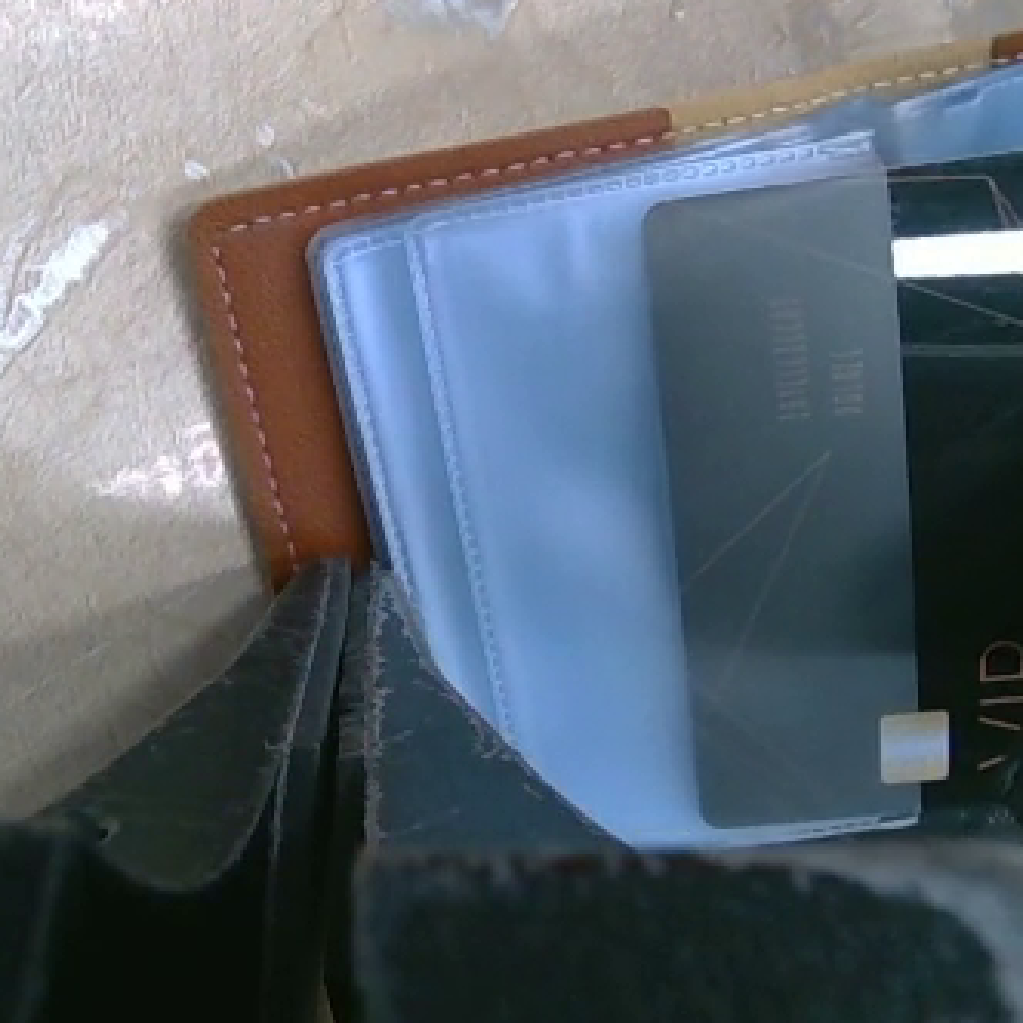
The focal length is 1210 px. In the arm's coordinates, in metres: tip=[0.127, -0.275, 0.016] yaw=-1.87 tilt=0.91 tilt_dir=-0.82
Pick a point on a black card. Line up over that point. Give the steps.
Black card: at (904, 355)
Going straight down, the gripper lands at: (320, 582)
Offset right in the image ≈ 0.045 m
Offset up in the image ≈ 0.031 m
Image right, in the arm's axes = (cos(yaw), sin(yaw)) = (cos(-1.87), sin(-1.87)) = (-0.295, -0.956)
Image up, in the arm's axes = (-sin(yaw), cos(yaw)) = (0.956, -0.295)
Move = offset right × image right + offset up × image up = 0.045 × (-0.295, -0.956) + 0.031 × (0.956, -0.295) = (0.016, -0.052) m
Goal = tip + move = (0.127, -0.275) + (0.016, -0.052) = (0.143, -0.327) m
Distance to move = √(0.016² + (-0.052)²) = 0.054 m
Already lined up (within 0.02 m)? 0.054 ≥ 0.02, so no
